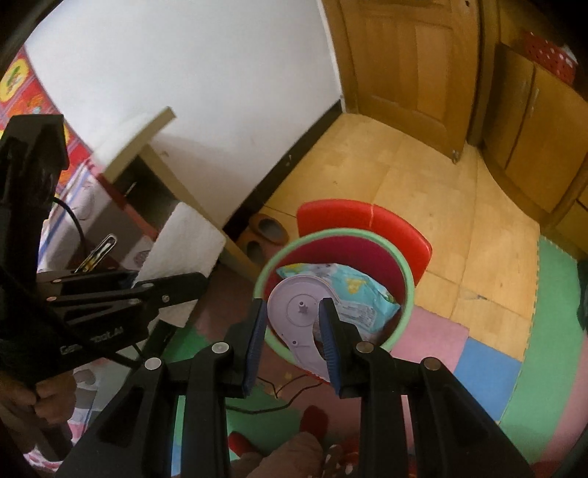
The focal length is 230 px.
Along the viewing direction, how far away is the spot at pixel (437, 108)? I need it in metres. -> Estimated at 0.827 metres.
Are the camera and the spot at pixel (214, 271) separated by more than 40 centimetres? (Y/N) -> Y
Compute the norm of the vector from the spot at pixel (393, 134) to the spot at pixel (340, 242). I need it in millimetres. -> Estimated: 1147 millimetres.
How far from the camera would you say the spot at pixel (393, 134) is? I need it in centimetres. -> The depth is 116.8 centimetres.
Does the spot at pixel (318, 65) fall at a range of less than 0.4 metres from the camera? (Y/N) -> N
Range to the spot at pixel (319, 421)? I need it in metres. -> It's about 0.598 metres away.
